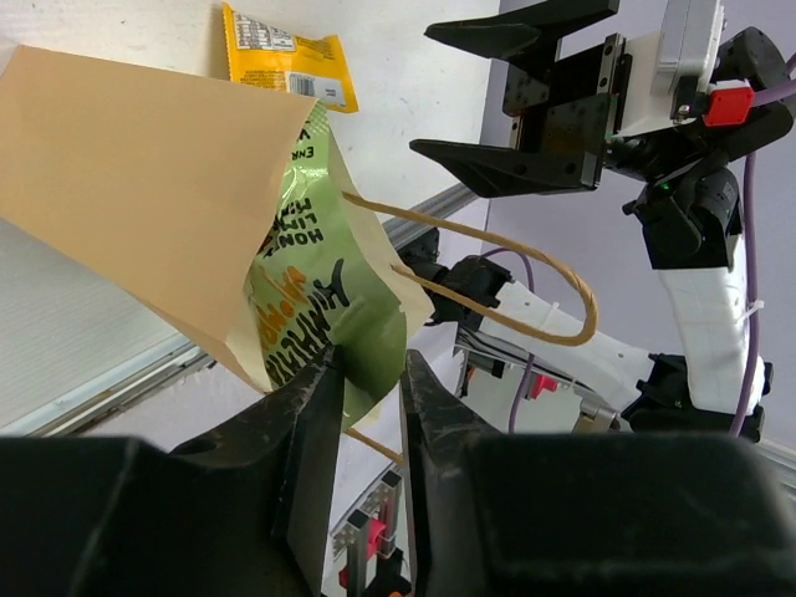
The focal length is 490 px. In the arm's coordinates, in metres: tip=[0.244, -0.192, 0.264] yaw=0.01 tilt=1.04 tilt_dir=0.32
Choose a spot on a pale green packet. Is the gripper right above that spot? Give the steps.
Pale green packet: at (316, 295)
Where the gripper would land: (365, 355)
Error right in the image ≈ 0.002 m
Error up in the image ≈ 0.015 m
Image right, in the arm's axes = (cos(yaw), sin(yaw)) = (cos(0.01), sin(0.01)) = (1.000, 0.010)
Image up, in the arm's axes = (-sin(yaw), cos(yaw)) = (-0.010, 1.000)
Move = error right × image right + error up × image up = 0.002 × (1.000, 0.010) + 0.015 × (-0.010, 1.000) = (0.002, 0.015) m
New position = tip + move = (0.244, -0.192) + (0.002, 0.015) = (0.246, -0.177) m
Distance to move = √(0.002² + 0.015²) = 0.015 m
Lined up (within 0.02 m)? 0.015 < 0.02, so yes
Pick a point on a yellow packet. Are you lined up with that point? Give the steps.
Yellow packet: at (271, 59)
Where the gripper would land: (365, 355)
Error right in the image ≈ 0.189 m (measured parallel to the ground, though from here the point appears left of the landing spot)
Error up in the image ≈ 0.041 m
Image right, in the arm's axes = (cos(yaw), sin(yaw)) = (cos(0.01), sin(0.01)) = (1.000, 0.010)
Image up, in the arm's axes = (-sin(yaw), cos(yaw)) = (-0.010, 1.000)
Move = error right × image right + error up × image up = 0.189 × (1.000, 0.010) + 0.041 × (-0.010, 1.000) = (0.189, 0.043) m
New position = tip + move = (0.244, -0.192) + (0.189, 0.043) = (0.433, -0.149) m
Distance to move = √(0.189² + 0.043²) = 0.194 m
Lined up (within 0.02 m)? 0.194 ≥ 0.02, so no
